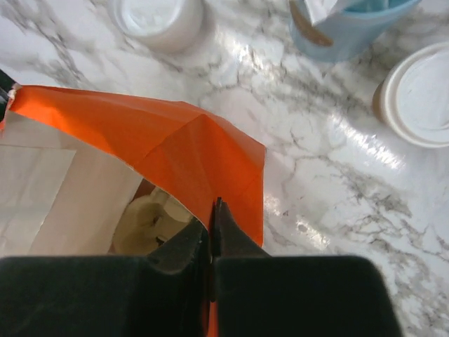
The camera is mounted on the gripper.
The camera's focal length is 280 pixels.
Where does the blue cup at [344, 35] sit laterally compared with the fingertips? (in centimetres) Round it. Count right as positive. 10
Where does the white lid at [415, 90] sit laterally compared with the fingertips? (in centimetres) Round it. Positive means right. 17
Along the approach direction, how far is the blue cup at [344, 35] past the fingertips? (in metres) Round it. 0.14
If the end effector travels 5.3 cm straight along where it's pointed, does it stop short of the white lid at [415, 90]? Yes
